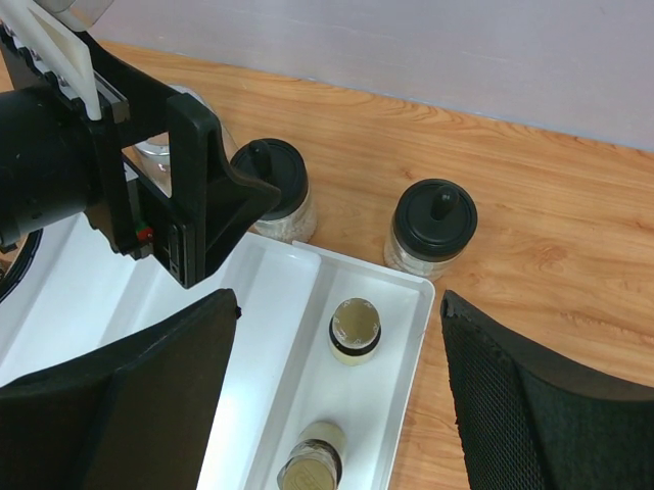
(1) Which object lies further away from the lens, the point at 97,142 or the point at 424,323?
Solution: When the point at 97,142 and the point at 424,323 are compared by camera distance, the farther is the point at 424,323.
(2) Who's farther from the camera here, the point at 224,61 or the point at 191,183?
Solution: Depth comparison of the point at 224,61 and the point at 191,183: the farther is the point at 224,61.
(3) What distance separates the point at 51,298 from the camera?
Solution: The z-distance from the camera to the point at 51,298 is 434 mm.
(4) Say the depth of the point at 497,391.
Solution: The point at 497,391 is at a depth of 85 mm.
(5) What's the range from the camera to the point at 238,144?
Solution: The point at 238,144 has a depth from the camera of 479 mm.
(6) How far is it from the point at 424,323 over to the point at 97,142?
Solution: The vector from the point at 424,323 to the point at 97,142 has a length of 283 mm.
